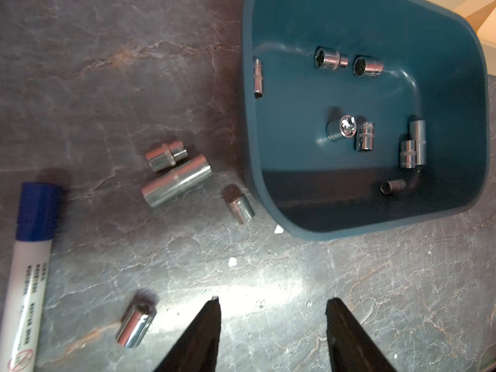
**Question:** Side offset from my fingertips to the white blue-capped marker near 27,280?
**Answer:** 0.139 meters left

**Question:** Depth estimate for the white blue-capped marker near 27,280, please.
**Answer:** About 0.120 meters

